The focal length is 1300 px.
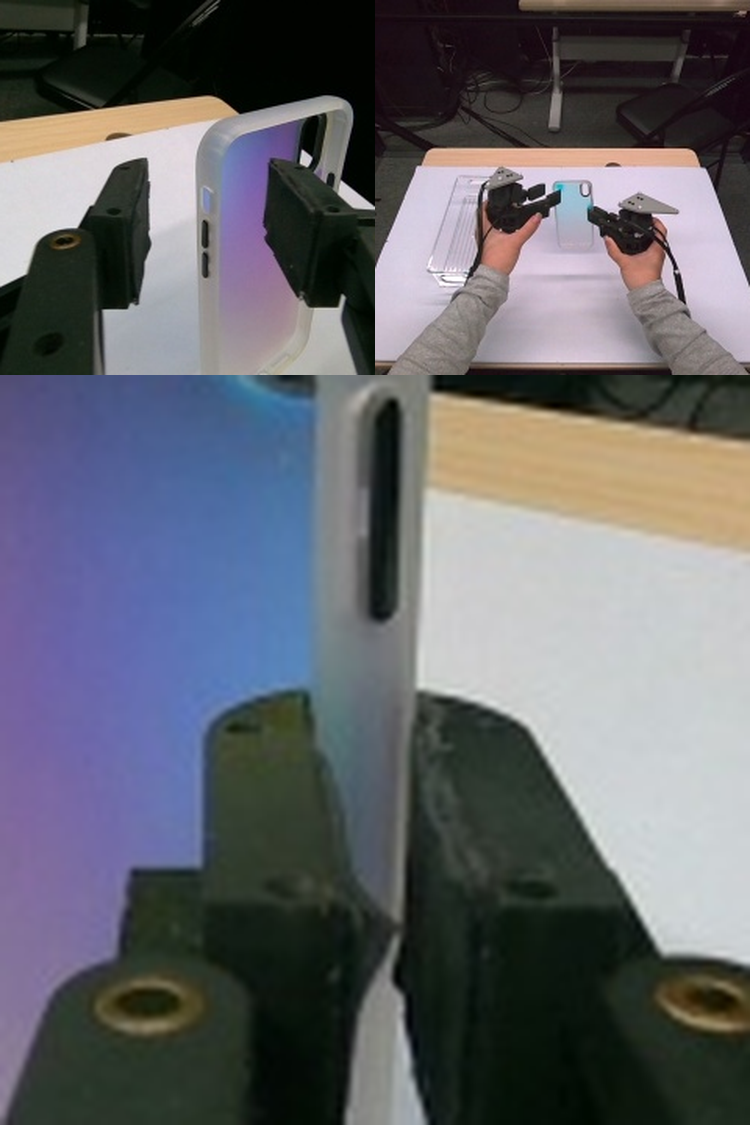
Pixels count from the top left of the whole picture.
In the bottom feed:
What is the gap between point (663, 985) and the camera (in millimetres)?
75

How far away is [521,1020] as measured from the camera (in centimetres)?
7.9

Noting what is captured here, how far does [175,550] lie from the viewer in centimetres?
15.7

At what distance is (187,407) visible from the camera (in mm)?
150

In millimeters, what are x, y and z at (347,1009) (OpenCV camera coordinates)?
(-2, 15, 78)

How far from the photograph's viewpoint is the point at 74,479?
0.159 metres

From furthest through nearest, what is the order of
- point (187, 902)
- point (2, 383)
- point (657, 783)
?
point (657, 783) → point (2, 383) → point (187, 902)

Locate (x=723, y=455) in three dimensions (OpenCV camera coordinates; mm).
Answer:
(120, -104, 465)

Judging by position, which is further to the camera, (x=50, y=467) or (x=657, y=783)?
(x=657, y=783)

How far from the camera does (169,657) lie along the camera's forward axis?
0.529 ft

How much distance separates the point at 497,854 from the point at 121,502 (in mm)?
92

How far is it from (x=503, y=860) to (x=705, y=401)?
1812 mm

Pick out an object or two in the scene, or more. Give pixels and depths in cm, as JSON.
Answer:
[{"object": "case", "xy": [92, 550], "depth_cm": 16.0}]

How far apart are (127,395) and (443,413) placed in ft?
1.245

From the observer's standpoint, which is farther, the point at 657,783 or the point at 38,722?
the point at 657,783

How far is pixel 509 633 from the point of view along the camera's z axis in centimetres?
36.5

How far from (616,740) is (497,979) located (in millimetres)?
254

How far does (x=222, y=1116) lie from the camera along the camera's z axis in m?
0.062
